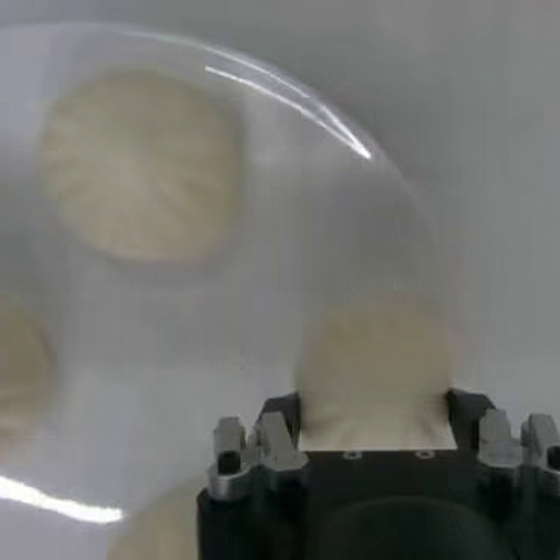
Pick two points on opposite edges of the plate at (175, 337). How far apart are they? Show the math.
True size ≈ 20.8 cm
Opposite edges: (152, 32), (152, 499)
Size in the image = 499 − 32 = 467 px
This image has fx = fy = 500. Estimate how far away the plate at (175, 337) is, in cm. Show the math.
Depth = focal length × true size ÷ size in the image = 500 × 20.8 ÷ 467 = 22.3 cm
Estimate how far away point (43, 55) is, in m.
0.205
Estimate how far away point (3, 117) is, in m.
0.205
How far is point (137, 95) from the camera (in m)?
0.216
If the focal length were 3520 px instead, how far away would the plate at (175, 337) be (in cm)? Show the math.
Depth = focal length × true size ÷ size in the image = 3520 × 20.8 ÷ 467 = 156.8 cm
